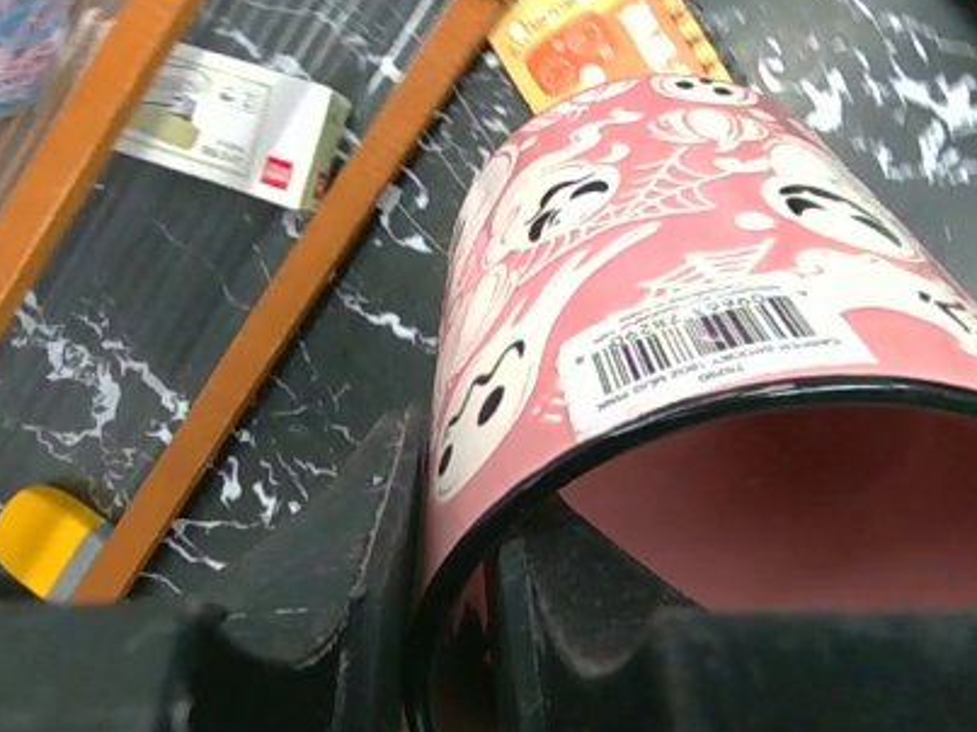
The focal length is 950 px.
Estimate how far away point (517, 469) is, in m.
0.096
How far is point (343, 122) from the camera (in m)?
0.431
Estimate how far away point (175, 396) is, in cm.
46.4
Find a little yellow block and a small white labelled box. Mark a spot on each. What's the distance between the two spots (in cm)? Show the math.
Little yellow block: at (47, 534), depth ≈ 45.1 cm
Small white labelled box: at (221, 129), depth ≈ 41.4 cm
Difference in the image plane ≈ 20.7 cm
Depth difference = 45.1 − 41.4 = 3.7 cm
Distance = √(difference in the image plane² + depth difference²) = √(20.7² + 3.7²) = 21.0 cm
